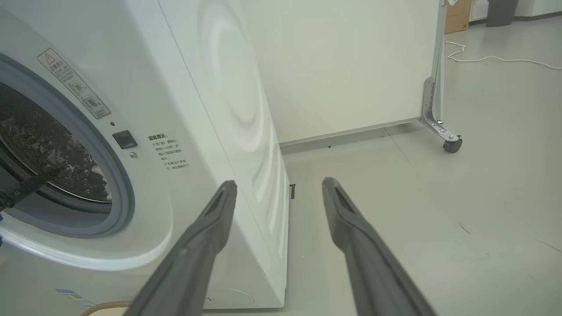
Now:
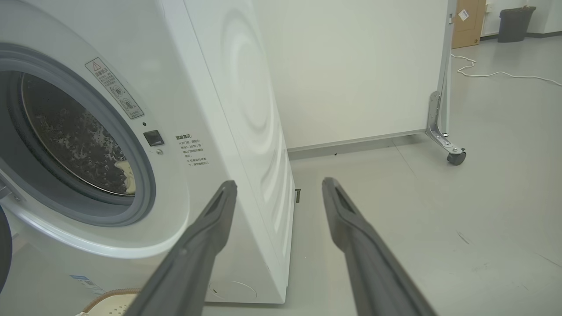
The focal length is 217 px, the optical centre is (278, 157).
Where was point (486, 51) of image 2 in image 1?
[475, 35]
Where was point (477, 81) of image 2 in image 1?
[468, 67]
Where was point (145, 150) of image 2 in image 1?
[117, 153]
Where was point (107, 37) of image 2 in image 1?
[57, 22]
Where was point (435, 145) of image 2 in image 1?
[431, 133]
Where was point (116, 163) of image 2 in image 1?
[93, 168]
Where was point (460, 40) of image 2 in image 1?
[450, 25]
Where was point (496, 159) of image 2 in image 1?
[493, 145]
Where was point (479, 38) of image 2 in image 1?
[468, 23]
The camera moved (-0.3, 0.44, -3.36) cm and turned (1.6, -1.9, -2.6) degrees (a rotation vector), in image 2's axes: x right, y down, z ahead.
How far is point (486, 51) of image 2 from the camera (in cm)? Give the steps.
Match in image 1: (475, 35)
Lens distortion: too large to triangulate
Depth ≈ 148.9 cm
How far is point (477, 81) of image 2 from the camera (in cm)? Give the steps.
Match in image 1: (468, 67)
Lens distortion: too large to triangulate
Depth ≈ 115.2 cm
